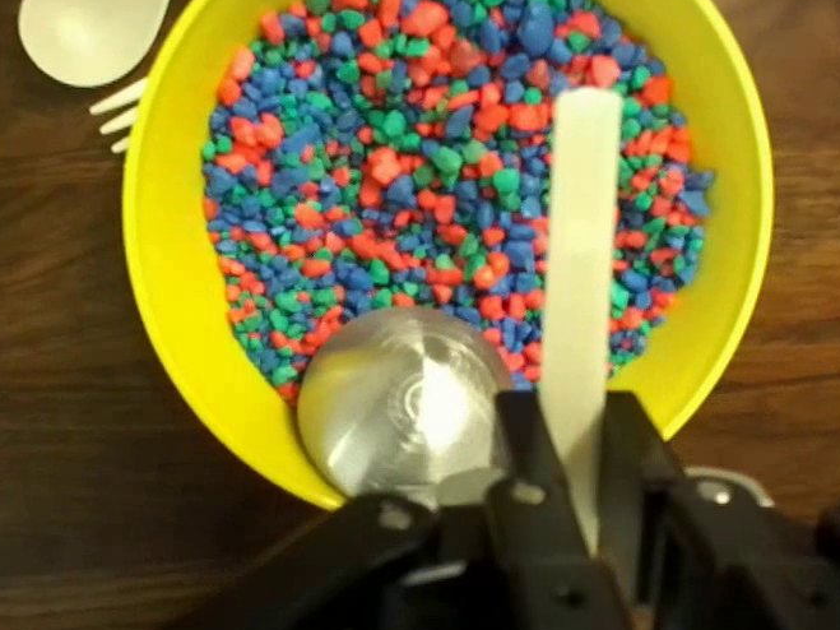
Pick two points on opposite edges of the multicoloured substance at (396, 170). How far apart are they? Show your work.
Real span: about 14.2 cm
Edge pixels: (205, 180), (690, 156)
Span in the image = sqrt((690 - 205)^2 + (180 - 156)^2) = 486 px
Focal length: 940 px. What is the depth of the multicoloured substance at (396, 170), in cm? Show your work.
Depth = focal length * real span / span in the image = 940 * 14.2 / 486 = 27.5 cm
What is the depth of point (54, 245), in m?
0.305
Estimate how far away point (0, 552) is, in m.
0.325
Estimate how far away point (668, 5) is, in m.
0.248
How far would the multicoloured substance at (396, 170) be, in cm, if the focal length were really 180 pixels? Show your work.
Depth = focal length * real span / span in the image = 180 * 14.2 / 486 = 5.3 cm
